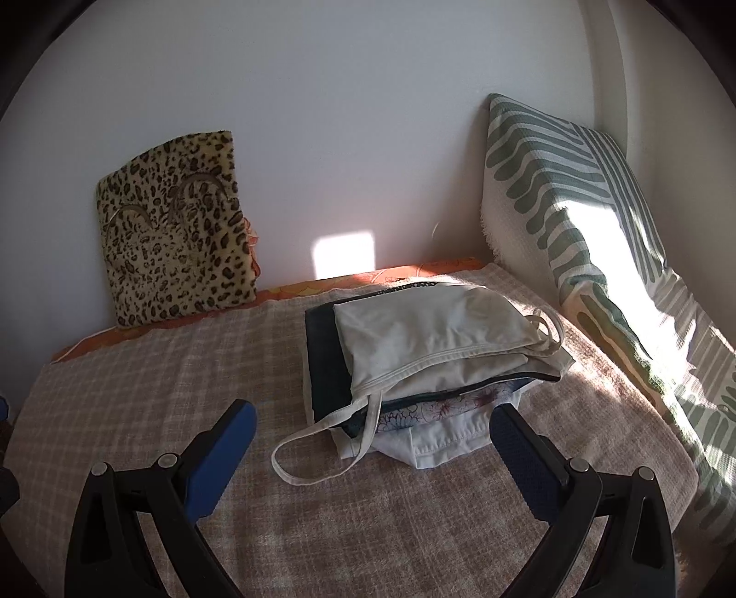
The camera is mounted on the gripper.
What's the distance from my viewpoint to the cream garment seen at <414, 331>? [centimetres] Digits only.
30.2

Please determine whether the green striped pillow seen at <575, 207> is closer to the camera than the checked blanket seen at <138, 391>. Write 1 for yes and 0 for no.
0

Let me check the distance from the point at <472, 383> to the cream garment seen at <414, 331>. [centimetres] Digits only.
8.3

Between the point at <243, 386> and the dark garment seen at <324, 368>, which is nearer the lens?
dark garment seen at <324, 368>

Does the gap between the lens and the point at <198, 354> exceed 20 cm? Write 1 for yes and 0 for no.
1

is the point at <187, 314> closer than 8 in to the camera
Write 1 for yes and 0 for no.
0

